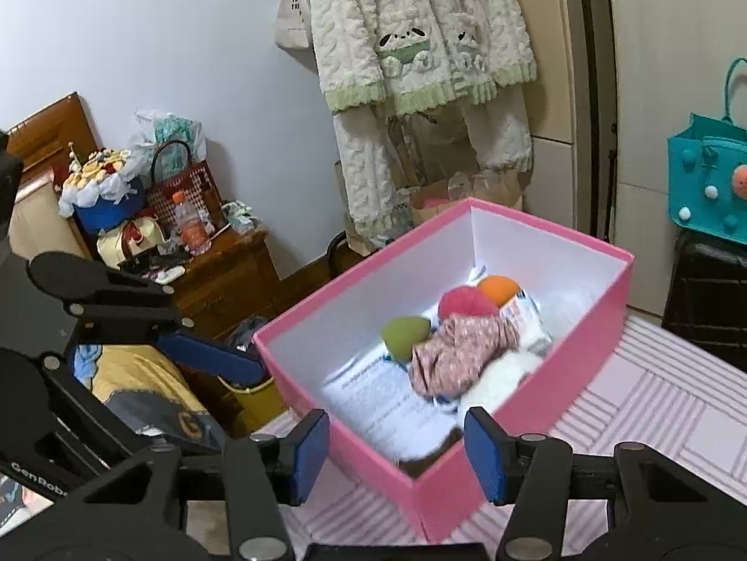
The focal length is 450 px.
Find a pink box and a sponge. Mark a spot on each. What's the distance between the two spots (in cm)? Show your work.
Pink box: pixel (312, 339), depth ≈ 40.5 cm
Sponge: pixel (406, 331), depth ≈ 41.6 cm
Offset in the image plane ≈ 8.6 cm
Depth offset = 41.6 - 40.5 = 1.1 cm
Total distance = √(offset in the image plane² + depth offset²) = √(8.6² + 1.1²) = 8.7 cm
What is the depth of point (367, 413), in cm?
41.2
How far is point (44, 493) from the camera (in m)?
0.105
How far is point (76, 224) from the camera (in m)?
0.955
